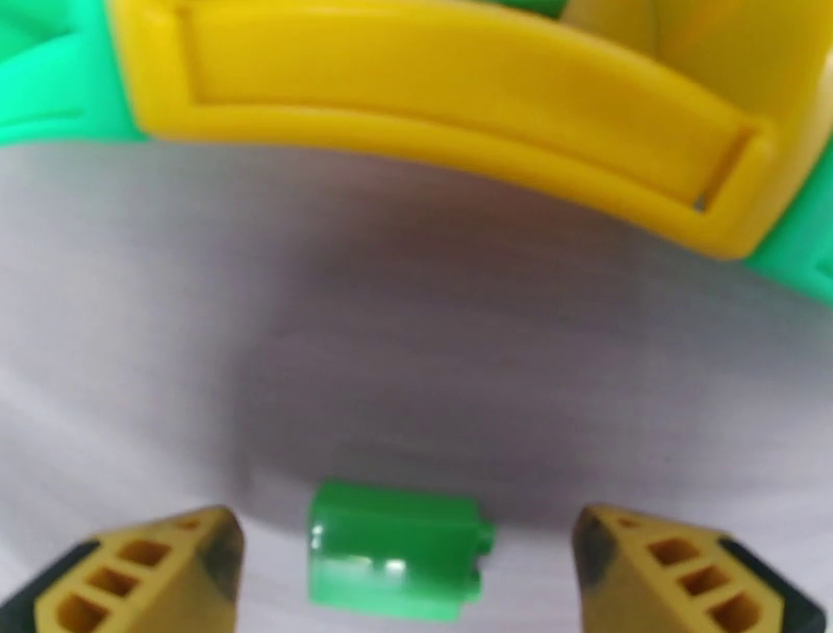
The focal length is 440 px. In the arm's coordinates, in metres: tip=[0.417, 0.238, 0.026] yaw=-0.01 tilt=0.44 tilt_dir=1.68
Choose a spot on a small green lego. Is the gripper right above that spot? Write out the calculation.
Small green lego: at (396, 557)
Where the gripper would land: (423, 535)
Error right in the picture: about -0.006 m
Error up in the picture: about -0.005 m
Picture right, in the arm's axes = (cos(yaw), sin(yaw)) = (cos(-0.01), sin(-0.01)) = (1.000, -0.010)
Picture up, in the arm's axes = (-sin(yaw), cos(yaw)) = (0.010, 1.000)
Move = error right * picture right + error up * picture up = -0.006 * (1.000, -0.010) + (-0.005) * (0.010, 1.000) = (-0.006, -0.005) m
Goal = tip + move = (0.417, 0.238) + (-0.006, -0.005) = (0.411, 0.233) m
Length of the move = sqrt((-0.006)^2 + (-0.005)^2) = 0.008 m
Lined up (within 0.02 m)? 0.008 < 0.02, so yes
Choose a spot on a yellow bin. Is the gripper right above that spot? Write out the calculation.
Yellow bin: at (469, 94)
Where the gripper would land: (423, 535)
Error right in the picture: about 0.007 m
Error up in the picture: about 0.082 m
Picture right, in the arm's axes = (cos(yaw), sin(yaw)) = (cos(-0.01), sin(-0.01)) = (1.000, -0.010)
Picture up, in the arm's axes = (-sin(yaw), cos(yaw)) = (0.010, 1.000)
Move = error right * picture right + error up * picture up = 0.007 * (1.000, -0.010) + 0.082 * (0.010, 1.000) = (0.008, 0.082) m
Goal = tip + move = (0.417, 0.238) + (0.008, 0.082) = (0.425, 0.320) m
Length of the move = sqrt(0.008^2 + 0.082^2) = 0.082 m
Lined up (within 0.02 m)? 0.082 >= 0.02, so no
